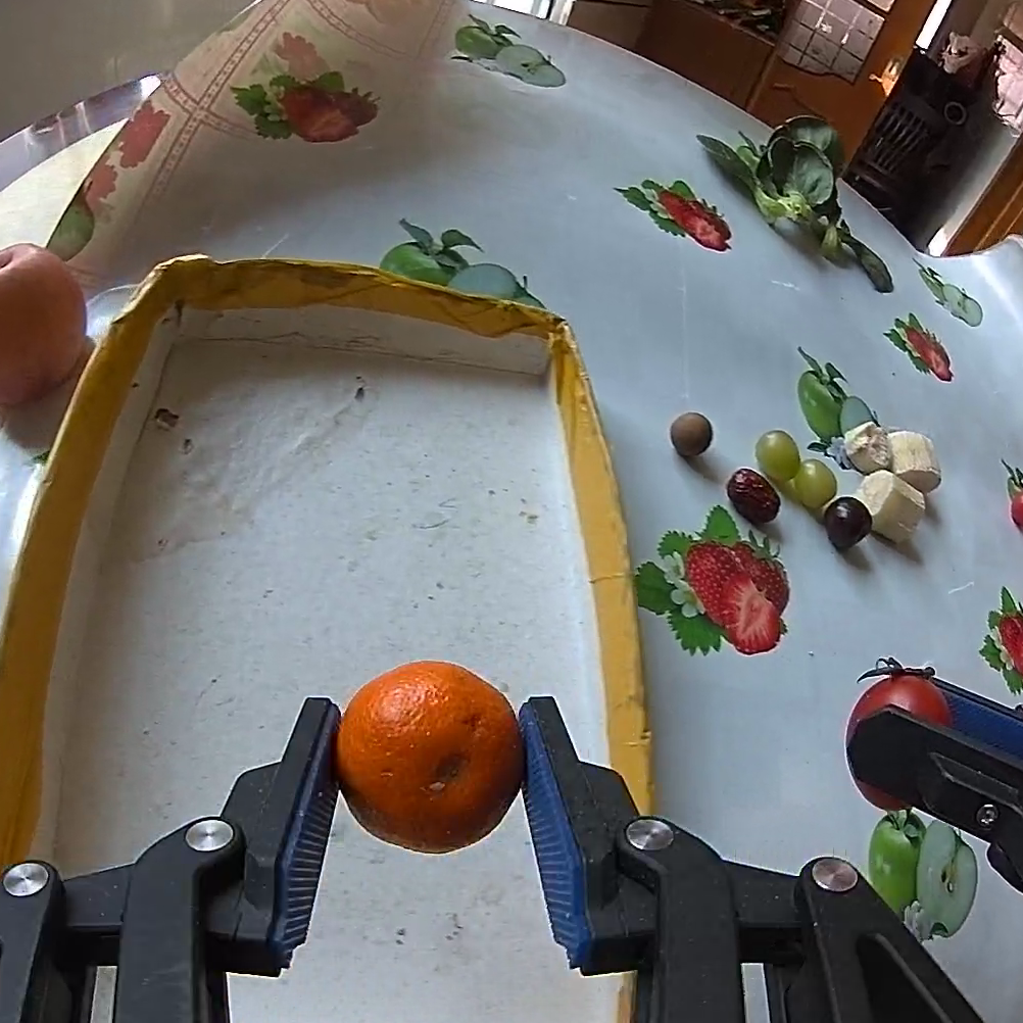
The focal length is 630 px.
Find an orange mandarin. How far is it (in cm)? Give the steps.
Position in the image: (431, 754)
Opposite edges: (335, 757), (523, 757)
Span in the image = 523 - 335 = 188 px
True span ~ 3.3 cm
Distance = focal length * true span / span in the image = 630 * 3.3 / 188 = 11.1 cm
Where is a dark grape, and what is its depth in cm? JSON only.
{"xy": [847, 523], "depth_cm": 27.2}
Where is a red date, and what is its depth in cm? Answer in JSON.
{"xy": [752, 494], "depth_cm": 27.0}
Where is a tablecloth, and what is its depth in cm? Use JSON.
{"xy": [296, 68], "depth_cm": 31.4}
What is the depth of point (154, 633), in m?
0.204
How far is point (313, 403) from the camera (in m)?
0.262
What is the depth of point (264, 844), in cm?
7.8
